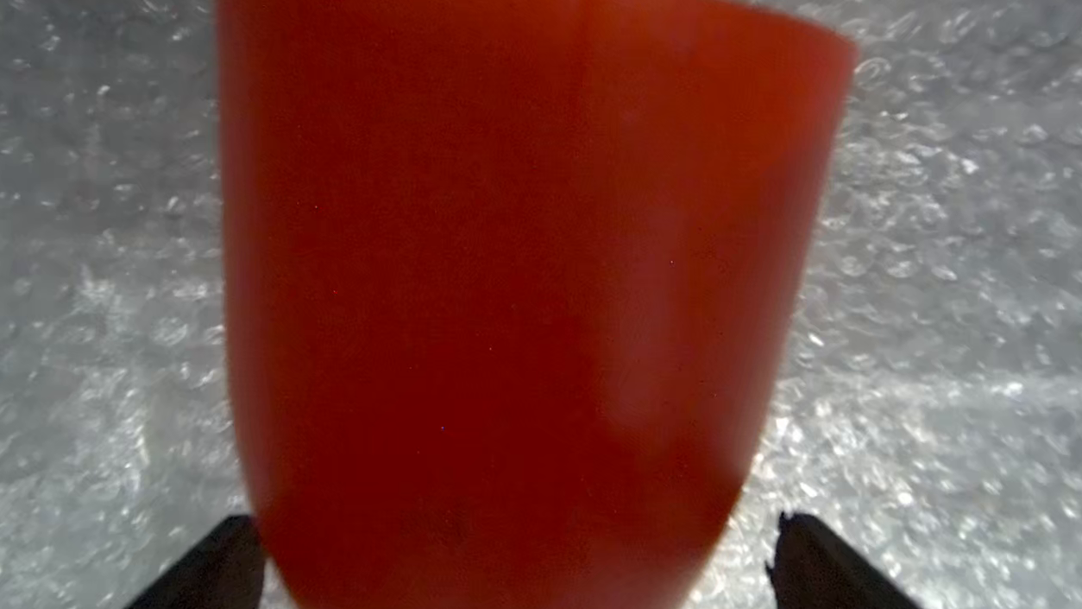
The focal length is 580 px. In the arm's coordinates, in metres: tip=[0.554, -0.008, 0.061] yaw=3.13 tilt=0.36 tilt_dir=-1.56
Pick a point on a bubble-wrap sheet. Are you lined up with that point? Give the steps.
Bubble-wrap sheet: pixel (1069, 410)
Where the gripper would land: (528, 432)
Gap right in the image ~ 0.128 m
Gap up in the image ~ 0.005 m
Image right, in the arm's axes = (cos(yaw), sin(yaw)) = (cos(3.13), sin(3.13)) = (-1.000, 0.012)
Image up, in the arm's axes = (-sin(yaw), cos(yaw)) = (-0.012, -1.000)
Move = gap right * image right + gap up * image up = 0.128 * (-1.000, 0.012) + 0.005 * (-0.012, -1.000) = (-0.128, -0.003) m
New position = tip + move = (0.554, -0.008) + (-0.128, -0.003) = (0.426, -0.011) m
Distance to move = sqrt((-0.128)**2 + (-0.003)**2) = 0.128 m
Lined up (within 0.02 m)? 0.128 >= 0.02, so no
